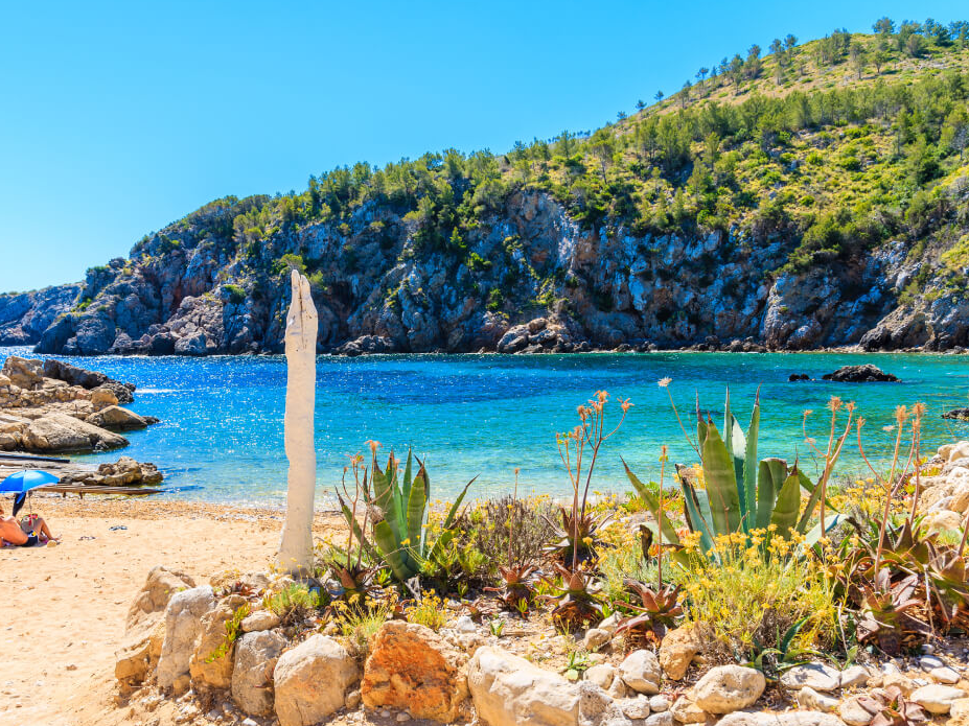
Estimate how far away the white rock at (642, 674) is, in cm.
346.7
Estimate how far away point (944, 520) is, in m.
5.145
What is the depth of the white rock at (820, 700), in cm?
305.5
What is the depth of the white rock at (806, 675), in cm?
321.1
